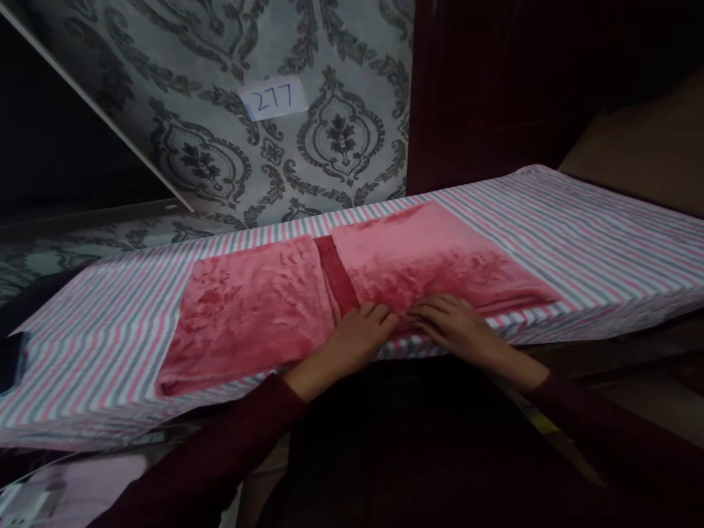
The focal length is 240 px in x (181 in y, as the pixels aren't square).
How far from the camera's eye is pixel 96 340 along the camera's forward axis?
1.464ft

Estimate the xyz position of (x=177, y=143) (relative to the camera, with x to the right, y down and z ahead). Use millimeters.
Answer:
(-385, -347, 508)

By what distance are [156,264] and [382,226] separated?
1.997 ft

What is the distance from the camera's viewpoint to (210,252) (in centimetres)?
62.8

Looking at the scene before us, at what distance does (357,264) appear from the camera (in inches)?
17.91

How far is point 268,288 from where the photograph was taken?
0.450 meters

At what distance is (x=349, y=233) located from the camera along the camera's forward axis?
0.544 meters

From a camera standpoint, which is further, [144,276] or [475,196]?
[475,196]

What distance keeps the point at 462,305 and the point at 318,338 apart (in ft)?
0.719

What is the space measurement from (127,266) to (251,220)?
369 millimetres

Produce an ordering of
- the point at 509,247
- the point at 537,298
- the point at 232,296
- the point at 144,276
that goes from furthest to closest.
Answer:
1. the point at 144,276
2. the point at 509,247
3. the point at 232,296
4. the point at 537,298

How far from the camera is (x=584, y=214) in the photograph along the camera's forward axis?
0.564m

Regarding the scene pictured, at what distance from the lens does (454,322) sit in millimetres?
311

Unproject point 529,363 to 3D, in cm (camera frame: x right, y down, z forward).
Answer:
(20.8, 15.2, 28.4)

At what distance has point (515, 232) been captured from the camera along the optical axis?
53.8 centimetres

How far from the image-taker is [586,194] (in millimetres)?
632

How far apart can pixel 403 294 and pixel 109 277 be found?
0.753 metres

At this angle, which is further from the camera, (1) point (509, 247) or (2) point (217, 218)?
(2) point (217, 218)

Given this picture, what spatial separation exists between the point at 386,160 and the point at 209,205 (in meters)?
0.519

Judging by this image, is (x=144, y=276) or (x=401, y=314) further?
(x=144, y=276)

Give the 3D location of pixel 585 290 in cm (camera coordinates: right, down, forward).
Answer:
(38.6, 5.8, 40.5)

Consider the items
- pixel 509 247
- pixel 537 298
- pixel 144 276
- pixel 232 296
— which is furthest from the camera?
pixel 144 276

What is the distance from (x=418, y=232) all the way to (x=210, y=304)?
451 millimetres
